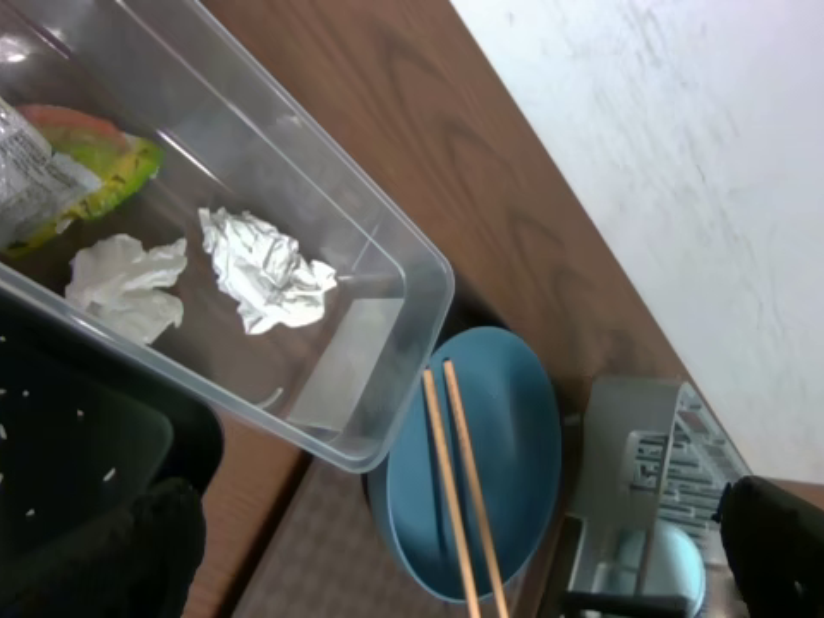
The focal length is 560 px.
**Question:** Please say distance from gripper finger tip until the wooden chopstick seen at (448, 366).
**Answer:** 13.8 inches

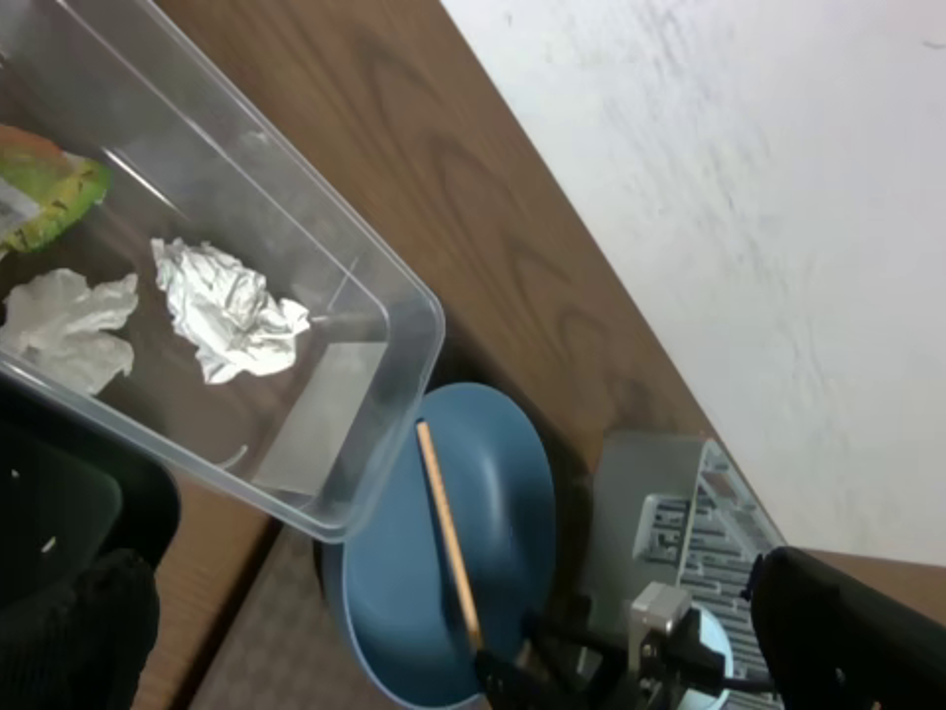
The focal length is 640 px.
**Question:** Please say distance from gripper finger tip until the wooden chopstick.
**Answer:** 14.3 inches

